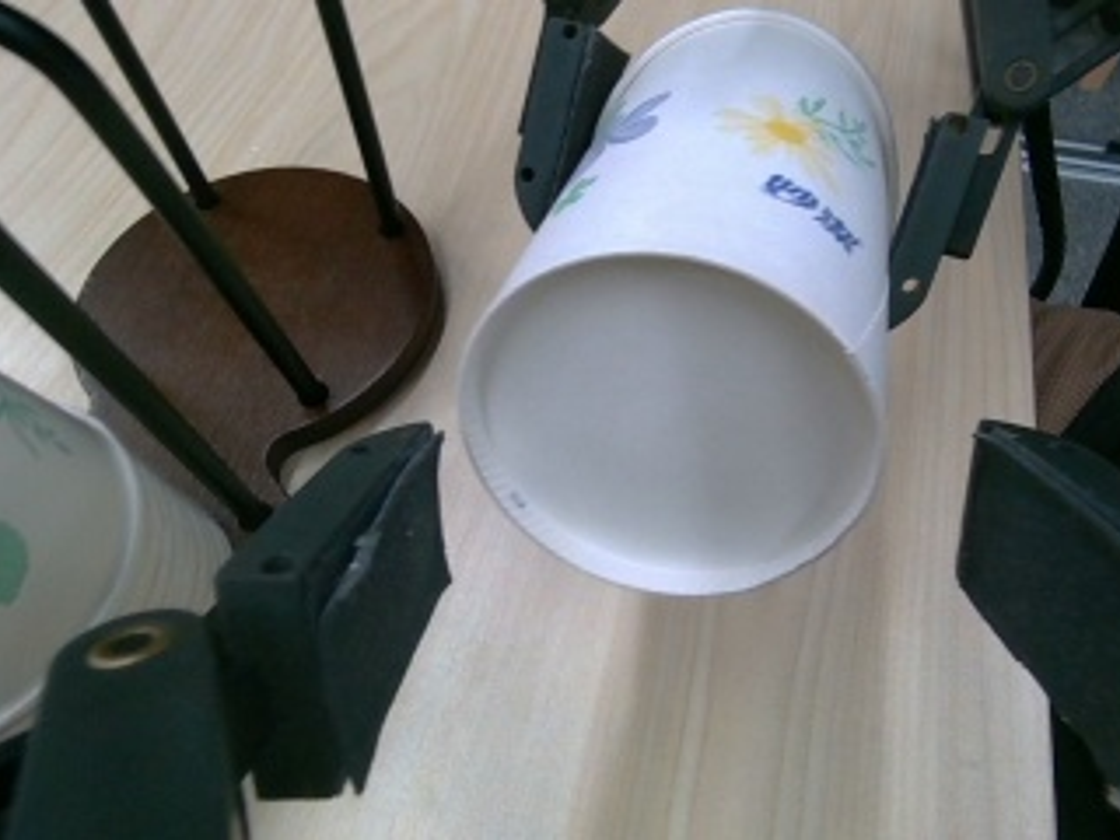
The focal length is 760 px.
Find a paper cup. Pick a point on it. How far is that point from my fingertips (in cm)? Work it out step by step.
Where the fingertips would meet: at (691, 471), depth ≈ 11.4 cm
Paper cup: at (673, 362), depth ≈ 9.0 cm
Ahead = object depth − fingertip depth = 9.0 − 11.4 = -2.4 cm
Right of the fingertips ≈ -0.4 cm
Down from the fingertips ≈ -1.4 cm
Total distance = √(ahead² + right² + down²) = √((-2.4)² + (-0.4)² + (-1.4)²) = 2.8 cm
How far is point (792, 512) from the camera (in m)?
0.099
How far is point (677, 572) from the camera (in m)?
0.109
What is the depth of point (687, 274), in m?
0.083
